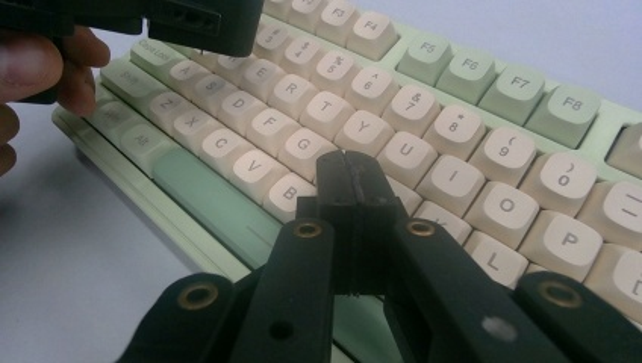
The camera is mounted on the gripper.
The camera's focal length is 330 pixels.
What's the distance from my viewpoint to point (495,242)?
a. 21.1 centimetres
b. 10.1 centimetres
Answer:
b. 10.1 centimetres
What's the distance from my viewpoint to the green space bar at pixel (208,200)?
a. 12.2 centimetres
b. 7.9 centimetres
c. 19.0 centimetres
d. 5.1 centimetres
Answer:
a. 12.2 centimetres
What's the distance from my viewpoint to point (380,174)?
a. 9.0 centimetres
b. 3.1 centimetres
c. 5.3 centimetres
Answer:
a. 9.0 centimetres
What's the distance from my viewpoint to point (26,324)?
a. 13.2 centimetres
b. 57.1 centimetres
c. 27.4 centimetres
Answer:
a. 13.2 centimetres
